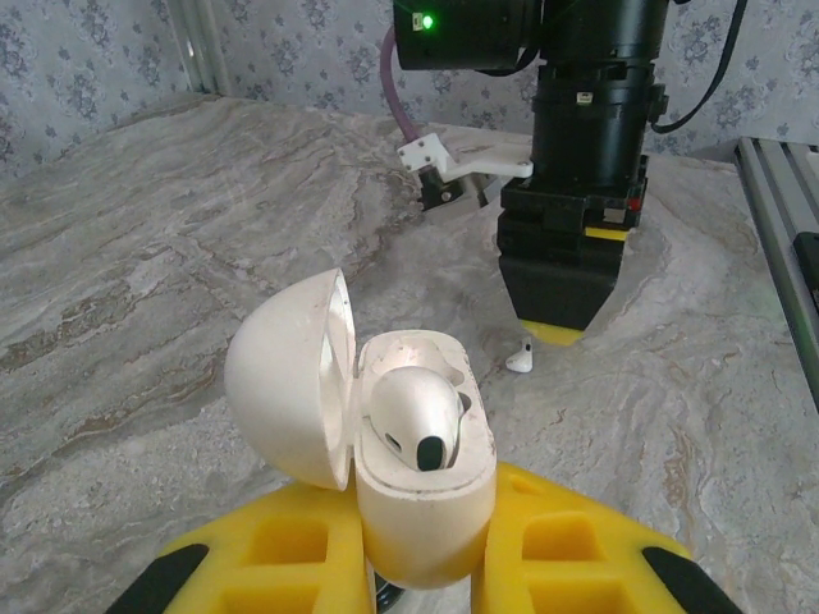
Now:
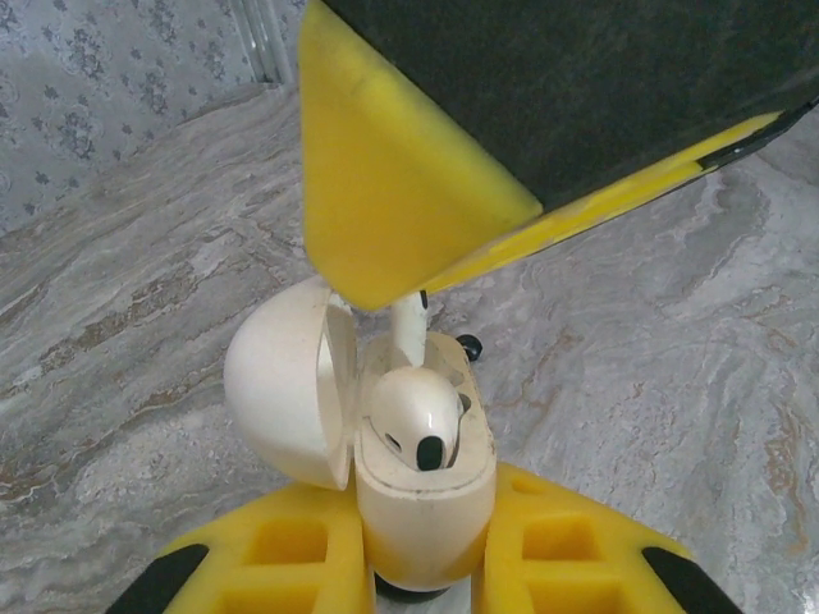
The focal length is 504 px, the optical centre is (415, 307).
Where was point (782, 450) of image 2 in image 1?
[677, 469]
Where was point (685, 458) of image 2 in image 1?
[599, 477]
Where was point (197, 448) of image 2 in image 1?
[140, 475]
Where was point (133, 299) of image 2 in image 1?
[63, 318]
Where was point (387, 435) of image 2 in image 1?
moved
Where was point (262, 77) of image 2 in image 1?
[200, 87]
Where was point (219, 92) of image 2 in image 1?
[153, 100]
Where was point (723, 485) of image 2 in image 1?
[630, 500]
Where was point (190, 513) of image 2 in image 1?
[133, 542]
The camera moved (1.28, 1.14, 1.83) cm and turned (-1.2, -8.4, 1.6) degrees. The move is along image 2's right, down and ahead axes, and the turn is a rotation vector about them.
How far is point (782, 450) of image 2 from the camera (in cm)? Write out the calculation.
Match in image 1: (677, 469)
Lens distortion: small
Without the rotation = (677, 469) rotated by (1.2, 8.4, -1.6) degrees = (782, 463)
Shift in y = 463 - 450 = 13 px
Pixels from centre = 463 - 307 = 156 px
Depth = (focal length × move down - pixels from centre × move ahead) / shift = (504 × 1.14 - 156 × 1.83) / 13 = (574.56 - 285.48) / 13 = 289.08 / 13 = 22.2 cm
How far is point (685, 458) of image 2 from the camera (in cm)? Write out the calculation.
Match in image 1: (599, 477)
Lens distortion: small
Without the rotation = (599, 477) rotated by (1.2, 8.4, -1.6) degrees = (691, 470)
Shift in y = 470 - 458 = 12 px
Pixels from centre = 470 - 307 = 163 px
Depth = (focal length × move down - pixels from centre × move ahead) / shift = (504 × 1.14 - 163 × 1.83) / 12 = (574.56 - 298.29) / 12 = 276.27 / 12 = 23.0 cm
